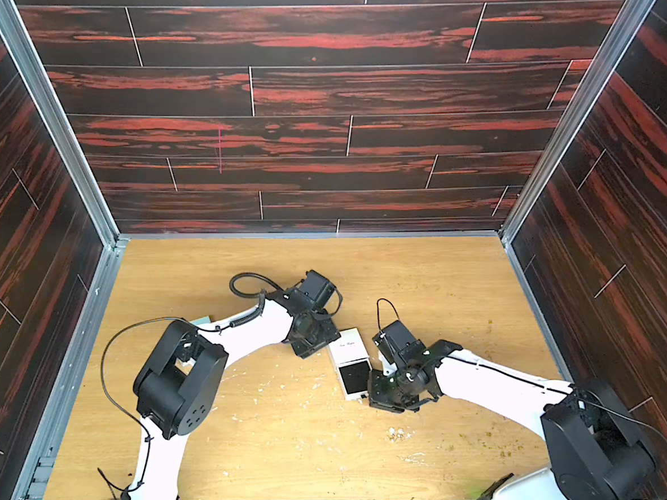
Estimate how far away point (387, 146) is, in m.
1.014
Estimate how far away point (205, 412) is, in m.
0.555
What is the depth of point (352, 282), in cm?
112.0
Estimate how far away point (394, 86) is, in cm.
88.8
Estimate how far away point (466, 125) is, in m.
0.968
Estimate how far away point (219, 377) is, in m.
0.534
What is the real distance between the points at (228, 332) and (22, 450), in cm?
62.5
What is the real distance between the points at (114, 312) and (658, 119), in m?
1.220
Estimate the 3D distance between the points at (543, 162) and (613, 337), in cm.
44.9
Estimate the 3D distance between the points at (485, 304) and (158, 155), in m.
0.914
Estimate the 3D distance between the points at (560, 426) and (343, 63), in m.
0.749
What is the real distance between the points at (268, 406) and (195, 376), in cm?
42.7
